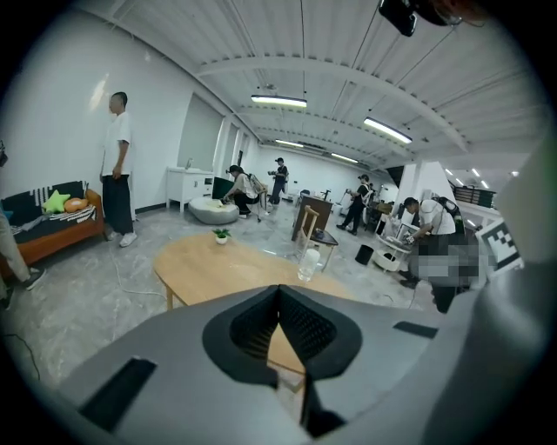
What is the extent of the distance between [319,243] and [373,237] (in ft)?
10.85

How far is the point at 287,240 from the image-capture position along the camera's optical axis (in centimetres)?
203.1

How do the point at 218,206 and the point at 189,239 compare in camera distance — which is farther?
the point at 218,206

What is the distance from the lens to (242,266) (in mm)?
589

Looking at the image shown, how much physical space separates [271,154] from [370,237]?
171.68 inches

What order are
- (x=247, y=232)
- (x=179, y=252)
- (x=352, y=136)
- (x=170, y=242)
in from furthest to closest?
(x=352, y=136) → (x=247, y=232) → (x=170, y=242) → (x=179, y=252)

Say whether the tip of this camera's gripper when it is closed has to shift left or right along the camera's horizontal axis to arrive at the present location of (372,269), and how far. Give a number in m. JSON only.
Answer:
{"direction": "right", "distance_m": 1.442}

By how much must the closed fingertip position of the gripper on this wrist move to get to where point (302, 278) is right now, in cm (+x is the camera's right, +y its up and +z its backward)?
(11.5, -21.6, -45.7)

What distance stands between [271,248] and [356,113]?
336.3 cm

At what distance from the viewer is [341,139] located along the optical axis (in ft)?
12.01

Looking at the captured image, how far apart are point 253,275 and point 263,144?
200.39 inches

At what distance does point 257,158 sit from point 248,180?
9.184ft

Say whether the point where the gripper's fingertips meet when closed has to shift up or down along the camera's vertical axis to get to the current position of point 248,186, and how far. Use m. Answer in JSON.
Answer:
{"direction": "up", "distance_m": 0.693}

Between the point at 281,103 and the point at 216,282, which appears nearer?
the point at 216,282

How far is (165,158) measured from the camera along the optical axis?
181.3 centimetres

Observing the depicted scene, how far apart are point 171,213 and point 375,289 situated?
3.24m

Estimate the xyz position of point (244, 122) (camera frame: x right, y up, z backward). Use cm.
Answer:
(-101.5, 323.3, -365.7)

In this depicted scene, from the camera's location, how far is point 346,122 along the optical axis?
2651mm

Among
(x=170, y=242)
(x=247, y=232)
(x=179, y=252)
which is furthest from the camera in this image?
(x=247, y=232)

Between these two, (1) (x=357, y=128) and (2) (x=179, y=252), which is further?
(1) (x=357, y=128)

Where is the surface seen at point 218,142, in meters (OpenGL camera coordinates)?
(-1.654, 2.258, -3.232)

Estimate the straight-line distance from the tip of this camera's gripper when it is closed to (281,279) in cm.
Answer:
50.0

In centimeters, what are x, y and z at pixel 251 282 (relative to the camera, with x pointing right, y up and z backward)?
(-10.2, -25.7, -50.2)

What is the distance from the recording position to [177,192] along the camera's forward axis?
2.03 m

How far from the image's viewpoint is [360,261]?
175.9 cm

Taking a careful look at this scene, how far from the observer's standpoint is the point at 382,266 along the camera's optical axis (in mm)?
1621

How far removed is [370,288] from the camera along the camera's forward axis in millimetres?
1220
